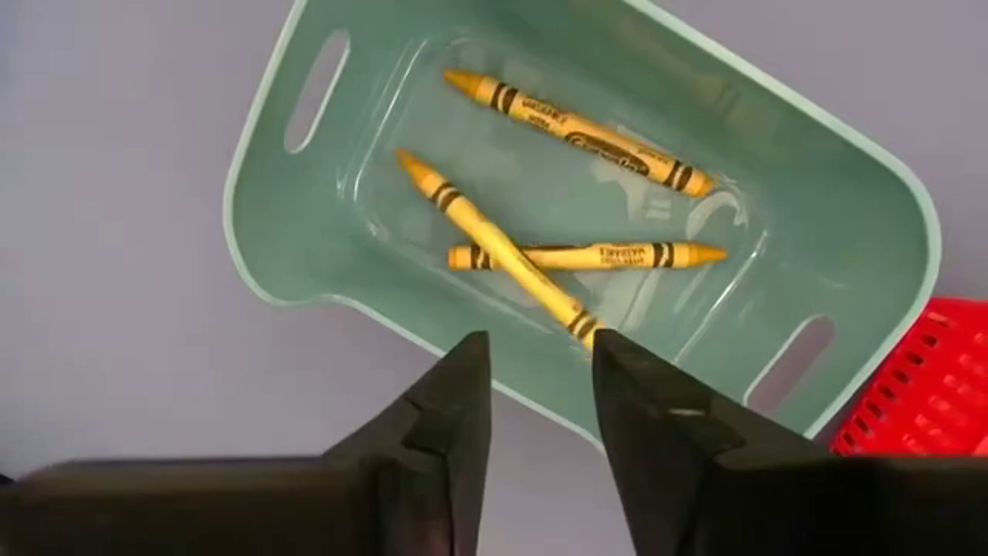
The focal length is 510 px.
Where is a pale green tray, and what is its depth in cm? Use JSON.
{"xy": [294, 201], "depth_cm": 14.7}
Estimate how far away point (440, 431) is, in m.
0.064
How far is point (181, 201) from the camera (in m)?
0.189
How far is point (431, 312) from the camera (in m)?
0.168
